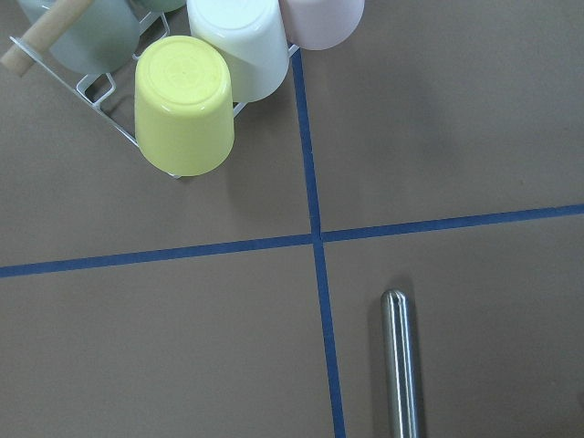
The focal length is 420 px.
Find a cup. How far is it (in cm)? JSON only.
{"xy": [183, 105], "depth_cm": 25.6}
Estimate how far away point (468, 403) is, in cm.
39.3
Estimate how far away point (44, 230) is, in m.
0.41
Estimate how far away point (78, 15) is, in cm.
25.5
